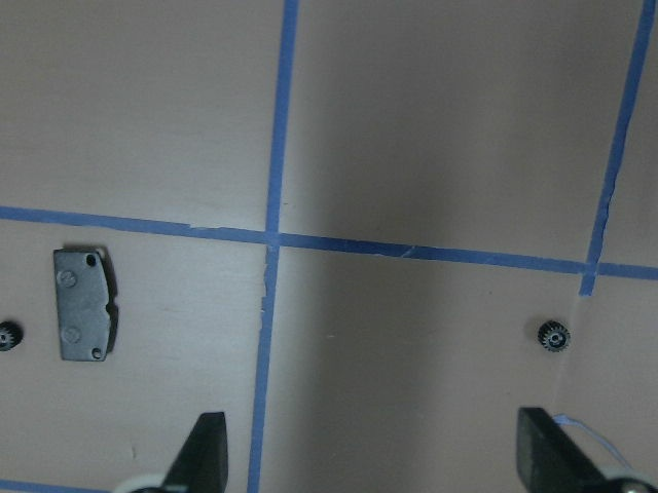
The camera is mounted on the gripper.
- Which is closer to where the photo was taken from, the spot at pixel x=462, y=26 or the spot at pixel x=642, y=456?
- The spot at pixel x=462, y=26 is the nearer one.
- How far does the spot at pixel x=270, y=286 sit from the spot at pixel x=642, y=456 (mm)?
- Somewhere around 337 millimetres.
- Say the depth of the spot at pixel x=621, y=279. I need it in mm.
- That's 362 millimetres.
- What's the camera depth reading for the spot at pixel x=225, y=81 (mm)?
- The camera is 339 millimetres from the spot at pixel x=225, y=81.
